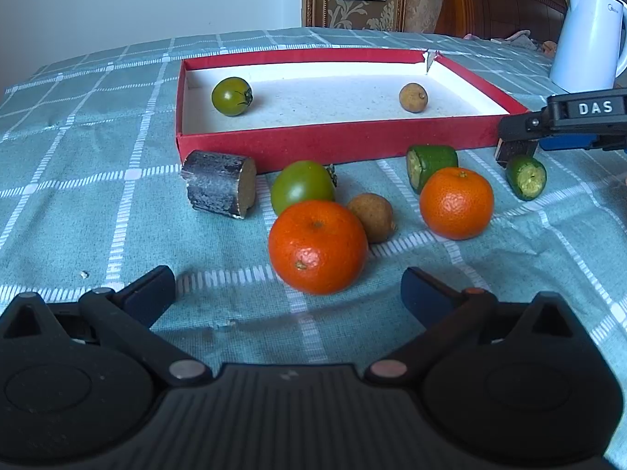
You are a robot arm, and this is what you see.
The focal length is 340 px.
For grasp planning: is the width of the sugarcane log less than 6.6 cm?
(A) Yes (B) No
(A)
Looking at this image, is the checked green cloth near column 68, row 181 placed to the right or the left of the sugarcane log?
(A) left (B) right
(A)
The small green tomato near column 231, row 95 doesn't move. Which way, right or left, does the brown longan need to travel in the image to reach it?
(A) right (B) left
(B)
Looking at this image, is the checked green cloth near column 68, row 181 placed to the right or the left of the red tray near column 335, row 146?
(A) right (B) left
(B)
